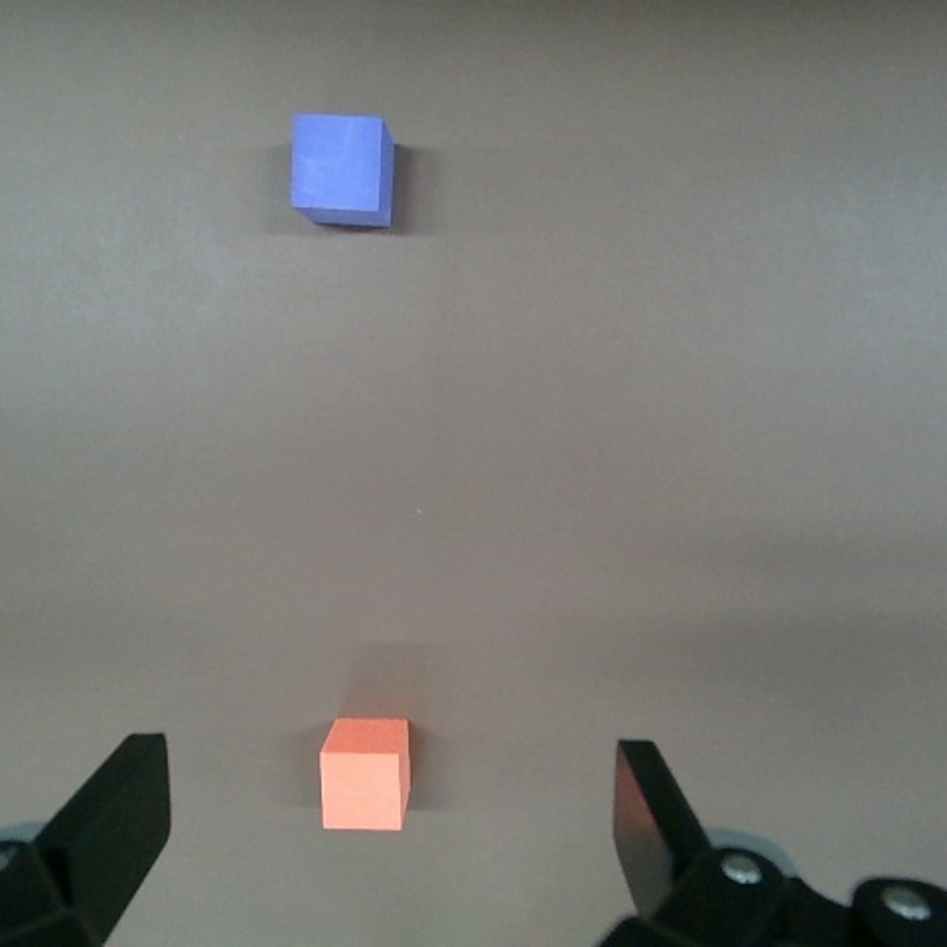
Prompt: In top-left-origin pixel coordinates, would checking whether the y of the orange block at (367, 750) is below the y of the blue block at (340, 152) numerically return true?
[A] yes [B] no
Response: B

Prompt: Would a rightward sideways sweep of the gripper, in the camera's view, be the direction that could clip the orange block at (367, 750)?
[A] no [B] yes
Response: A

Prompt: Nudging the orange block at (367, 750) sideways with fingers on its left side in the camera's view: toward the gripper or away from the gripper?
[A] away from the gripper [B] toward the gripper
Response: B

